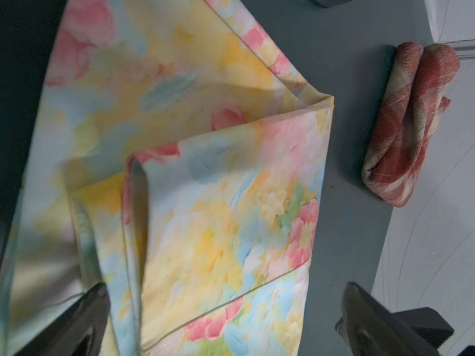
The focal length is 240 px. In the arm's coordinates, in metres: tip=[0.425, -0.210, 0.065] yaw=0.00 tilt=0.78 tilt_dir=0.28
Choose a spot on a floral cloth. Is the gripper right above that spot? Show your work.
Floral cloth: at (170, 196)
Where the gripper would land: (183, 262)
Gap right in the image: about -0.006 m
Gap up in the image: about 0.036 m
Image right, in the arm's axes = (cos(yaw), sin(yaw)) = (cos(0.00), sin(0.00)) = (1.000, 0.000)
Image up, in the arm's axes = (-sin(yaw), cos(yaw)) = (0.000, 1.000)
Move = gap right * image right + gap up * image up = -0.006 * (1.000, 0.000) + 0.036 * (0.000, 1.000) = (-0.006, 0.036) m
Target = tip + move = (0.425, -0.210) + (-0.006, 0.036) = (0.419, -0.174) m
Distance to move = sqrt((-0.006)^2 + 0.036^2) = 0.036 m
Lined up (within 0.02 m)? 0.036 >= 0.02, so no
